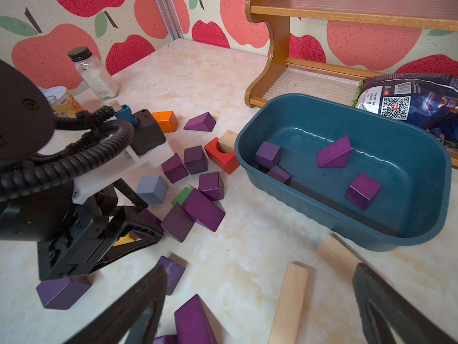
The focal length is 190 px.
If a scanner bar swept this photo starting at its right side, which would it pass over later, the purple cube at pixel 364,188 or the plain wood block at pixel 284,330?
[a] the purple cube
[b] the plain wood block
[b]

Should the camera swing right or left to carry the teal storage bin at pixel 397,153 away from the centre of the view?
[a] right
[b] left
[b]

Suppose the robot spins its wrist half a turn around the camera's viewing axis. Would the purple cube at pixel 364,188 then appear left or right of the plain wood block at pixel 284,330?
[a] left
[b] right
[a]

